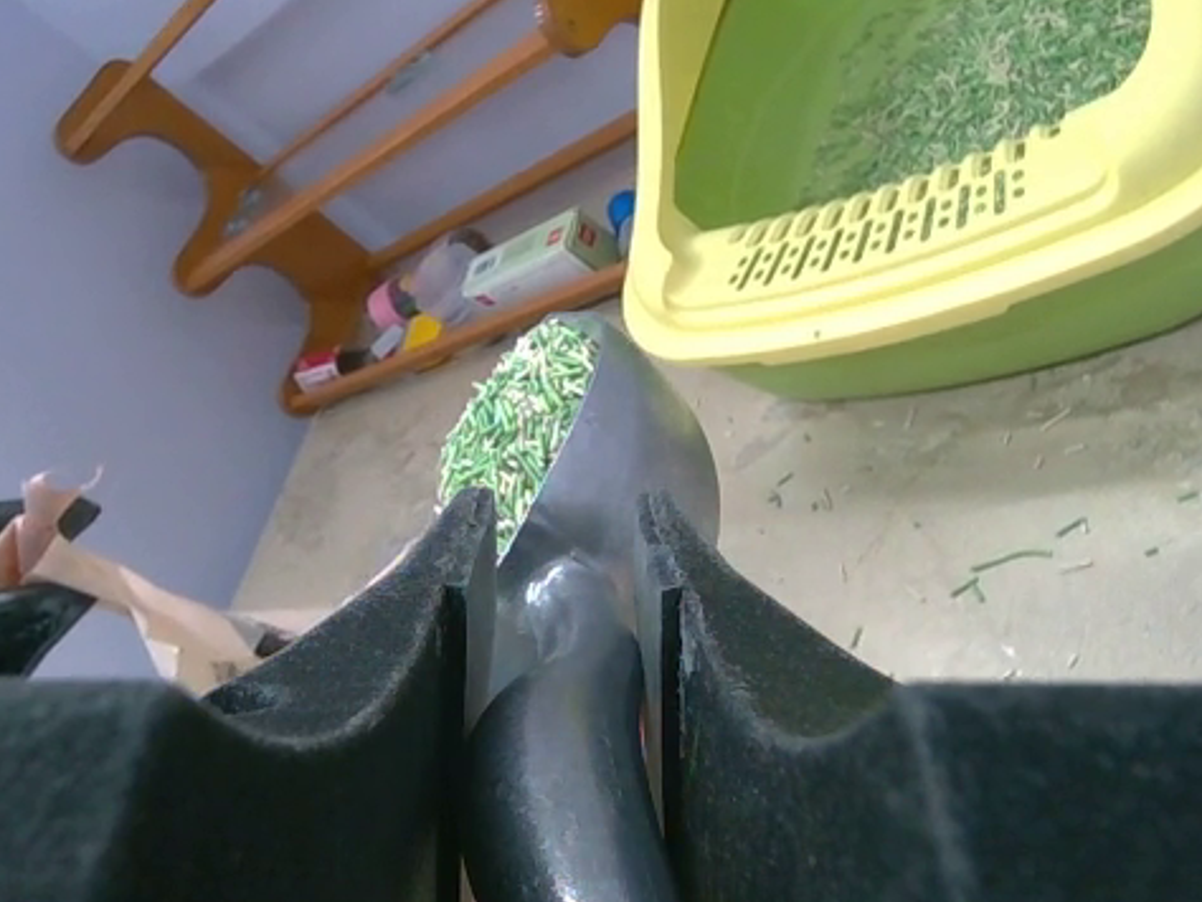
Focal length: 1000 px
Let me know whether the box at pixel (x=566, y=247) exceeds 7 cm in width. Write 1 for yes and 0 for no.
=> 0
